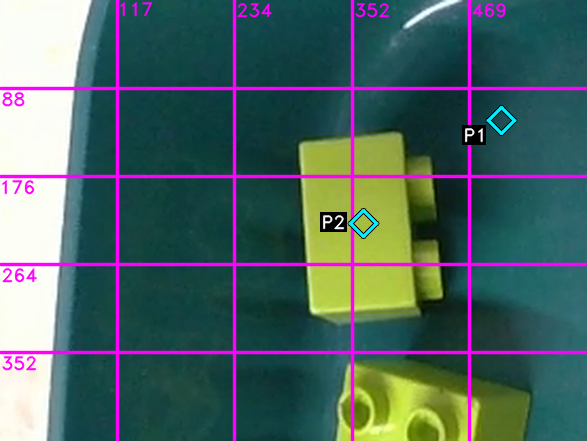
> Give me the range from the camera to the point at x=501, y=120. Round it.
17cm
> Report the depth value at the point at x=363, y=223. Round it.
15cm
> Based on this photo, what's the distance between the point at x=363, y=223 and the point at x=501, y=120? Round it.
4cm
